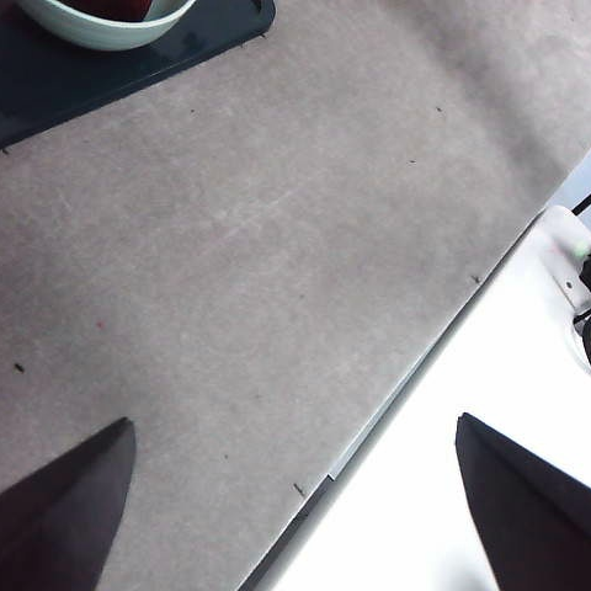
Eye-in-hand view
**Question:** The gripper needs to line up with the bowl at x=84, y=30; what side-to-side move does that take?
**Answer:** left by 11.8 centimeters

**Question:** In the wrist-mounted camera's picture, how far above or below the tool's aim does the bowl appear?
**Answer:** up by 10.0 centimeters

**Question:** You're looking through the wrist camera. How would you move to aim straight at the dark tray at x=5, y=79?
**Answer:** left by 16.6 centimeters; up by 7.5 centimeters

**Question:** Measured only along the gripper's pointing direction, how far away from the fingertips is the dark tray?
**Answer:** roughly 23.5 centimeters

